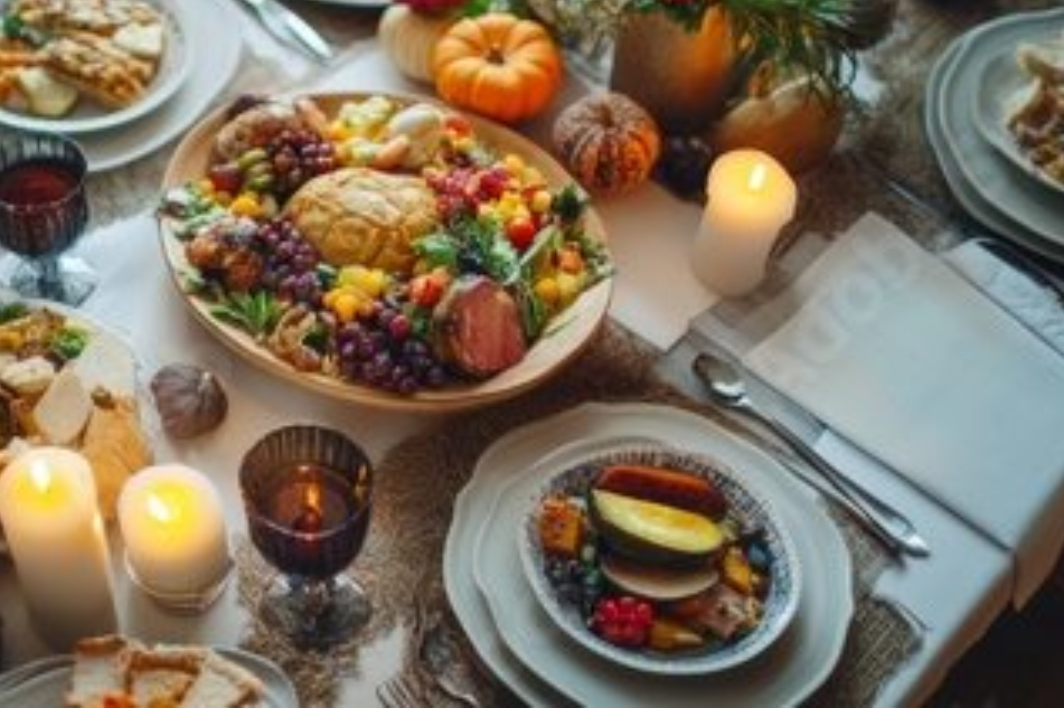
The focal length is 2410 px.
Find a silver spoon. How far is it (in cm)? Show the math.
Location: (834, 478)
Edges: (696, 357), (924, 555)
Size in pixels = √((924 − 696)² + (555 − 357)²) = 302 px
Real size ≈ 21.5 cm
Depth = focal length × real size ÷ size in pixels = 2410 × 21.5 ÷ 302 = 171.6 cm
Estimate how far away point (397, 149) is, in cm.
187.2
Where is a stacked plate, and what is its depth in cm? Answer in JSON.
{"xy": [88, 125], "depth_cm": 195.0}
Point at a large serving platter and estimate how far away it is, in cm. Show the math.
Location: (370, 394)
Edges: (159, 223), (595, 333)
Size in pixels = √((595 − 159)² + (333 − 223)²) = 450 px
Real size ≈ 32.9 cm
Depth = focal length × real size ÷ size in pixels = 2410 × 32.9 ÷ 450 = 176.2 cm
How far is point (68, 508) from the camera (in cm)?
156.9
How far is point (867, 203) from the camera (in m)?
1.923
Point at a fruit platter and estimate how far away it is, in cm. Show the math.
Location: (384, 249)
Edges: (166, 196), (605, 300)
Size in pixels = √((605 − 166)² + (300 − 196)²) = 451 px
Real size ≈ 33.7 cm
Depth = focal length × real size ÷ size in pixels = 2410 × 33.7 ÷ 451 = 180.1 cm
